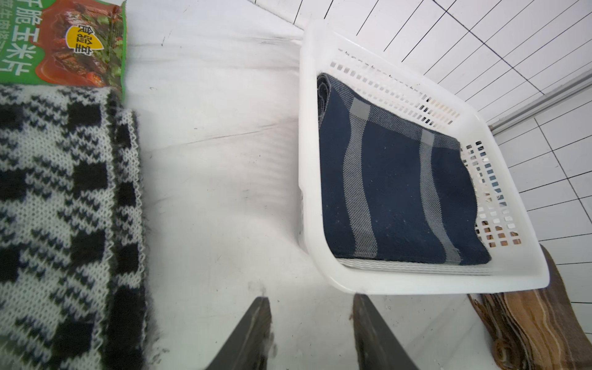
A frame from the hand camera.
<question>What's the distance to the check-knit cloth at pixel [64, 198] from the camera position?</question>
<answer>The check-knit cloth at pixel [64, 198] appears at a camera distance of 13.3 centimetres.</answer>
<question>depth of point [342, 319]</question>
<answer>The scene depth at point [342, 319] is 23.2 centimetres.</answer>
<question>In this picture, how far from the camera is point [247, 53]?</question>
<answer>The range from the camera to point [247, 53] is 30.7 centimetres.</answer>
<question>distance between the check-knit cloth at pixel [64, 198] and point [530, 298]?</question>
<answer>The straight-line distance between the check-knit cloth at pixel [64, 198] and point [530, 298] is 63.7 centimetres.</answer>
<question>From the camera, how far is point [547, 32]?</question>
<answer>The camera's distance to point [547, 32] comes out to 43.9 centimetres.</answer>
<question>If I drew a straight line from point [174, 330] to point [247, 53], how long would it be?</question>
<answer>In the real scene, point [174, 330] and point [247, 53] are separated by 32.4 centimetres, point to point.</answer>
